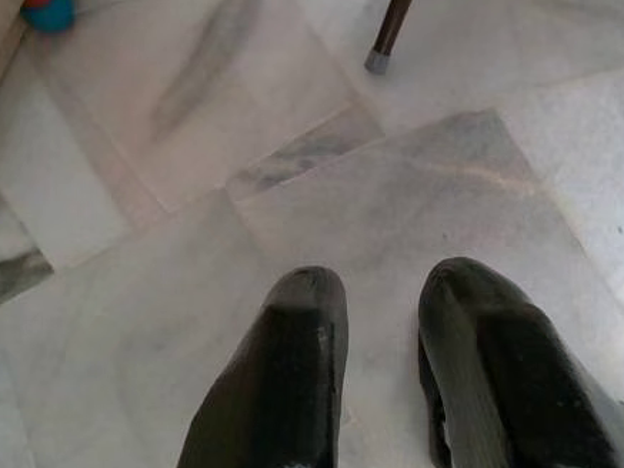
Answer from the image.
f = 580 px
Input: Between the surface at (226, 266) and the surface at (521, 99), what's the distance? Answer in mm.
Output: ~404 millimeters
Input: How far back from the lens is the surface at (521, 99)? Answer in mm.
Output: ~676 millimeters
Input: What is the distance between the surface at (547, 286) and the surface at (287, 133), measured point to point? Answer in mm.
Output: ~354 millimeters
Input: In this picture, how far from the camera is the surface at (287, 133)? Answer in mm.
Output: ~714 millimeters
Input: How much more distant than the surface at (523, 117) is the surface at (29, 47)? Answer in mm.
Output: ~119 millimeters
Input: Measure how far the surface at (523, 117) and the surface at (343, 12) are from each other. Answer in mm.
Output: ~255 millimeters
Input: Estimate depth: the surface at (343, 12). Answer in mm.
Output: ~722 millimeters
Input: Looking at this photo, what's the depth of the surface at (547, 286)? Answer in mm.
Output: ~646 millimeters
